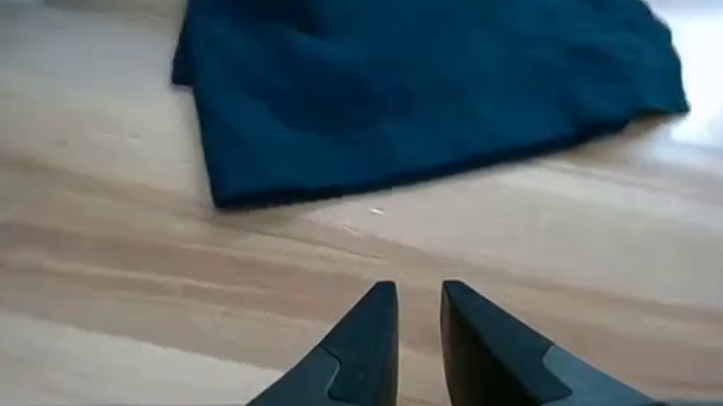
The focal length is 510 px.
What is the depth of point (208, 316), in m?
0.161
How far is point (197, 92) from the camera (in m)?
0.200
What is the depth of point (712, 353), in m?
0.175
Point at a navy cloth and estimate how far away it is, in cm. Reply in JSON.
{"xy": [400, 58], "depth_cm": 22.2}
